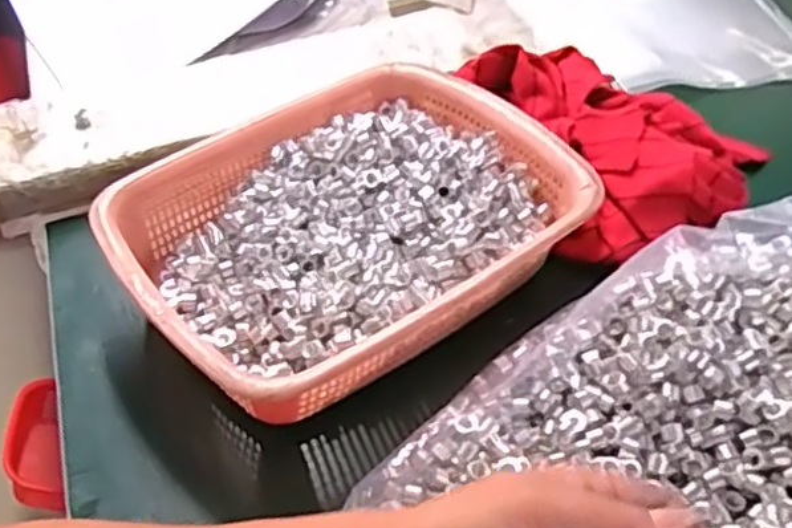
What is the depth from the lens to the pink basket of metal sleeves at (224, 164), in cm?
56.1
